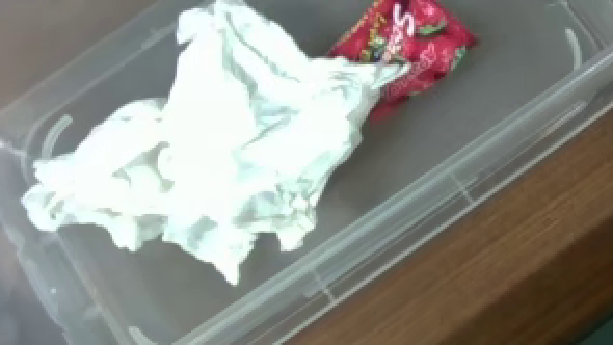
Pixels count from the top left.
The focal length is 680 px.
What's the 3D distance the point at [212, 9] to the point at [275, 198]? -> It's about 99 millimetres.
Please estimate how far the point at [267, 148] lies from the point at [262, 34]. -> About 58 millimetres.
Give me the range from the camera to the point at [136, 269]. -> Its depth is about 362 millimetres.
